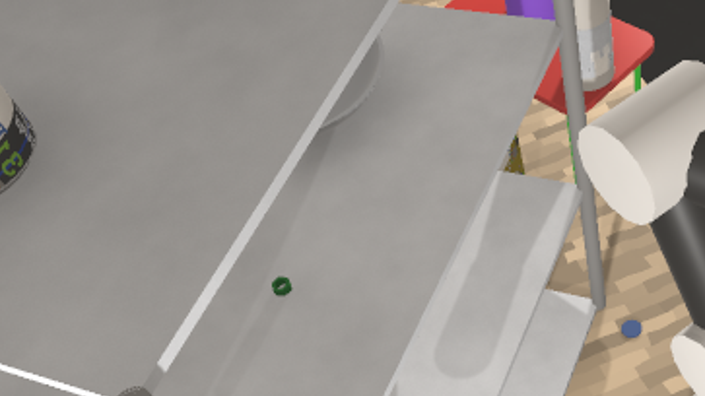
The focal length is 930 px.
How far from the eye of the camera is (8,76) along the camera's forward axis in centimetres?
44.2

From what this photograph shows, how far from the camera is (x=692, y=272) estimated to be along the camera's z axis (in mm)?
568

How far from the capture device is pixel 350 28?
0.401 m

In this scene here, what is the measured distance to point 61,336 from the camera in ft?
1.085

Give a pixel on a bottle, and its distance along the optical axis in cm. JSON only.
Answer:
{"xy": [591, 24], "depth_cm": 79.5}

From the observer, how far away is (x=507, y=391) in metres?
0.808

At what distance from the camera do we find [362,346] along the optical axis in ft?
1.608

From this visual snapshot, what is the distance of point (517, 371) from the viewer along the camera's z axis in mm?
818

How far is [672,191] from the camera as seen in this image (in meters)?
0.535
